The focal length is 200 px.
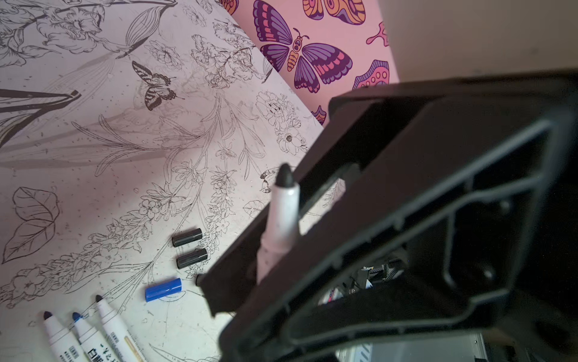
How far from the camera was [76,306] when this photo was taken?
0.186m

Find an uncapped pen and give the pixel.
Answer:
(281, 216)

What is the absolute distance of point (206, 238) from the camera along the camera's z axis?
0.279m

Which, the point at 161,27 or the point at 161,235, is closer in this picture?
the point at 161,235

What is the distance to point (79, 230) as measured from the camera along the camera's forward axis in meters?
0.208

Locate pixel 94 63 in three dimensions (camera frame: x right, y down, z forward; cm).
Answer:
(-26.3, -15.1, 29.1)

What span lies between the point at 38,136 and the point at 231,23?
19.98 inches

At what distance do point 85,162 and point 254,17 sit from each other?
58.0 cm

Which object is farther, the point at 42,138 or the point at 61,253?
the point at 42,138

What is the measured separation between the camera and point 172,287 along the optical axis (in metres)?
0.224

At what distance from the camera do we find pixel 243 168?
36.8 centimetres

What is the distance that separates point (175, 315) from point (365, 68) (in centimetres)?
61.2

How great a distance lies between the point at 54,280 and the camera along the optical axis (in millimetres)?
185

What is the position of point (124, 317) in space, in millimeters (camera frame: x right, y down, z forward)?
(-151, 131, 201)

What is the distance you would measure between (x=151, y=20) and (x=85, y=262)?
41.0cm

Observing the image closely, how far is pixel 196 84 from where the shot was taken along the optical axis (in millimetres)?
388

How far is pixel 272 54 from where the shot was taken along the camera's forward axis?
0.628 meters

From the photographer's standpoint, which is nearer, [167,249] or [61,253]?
[61,253]
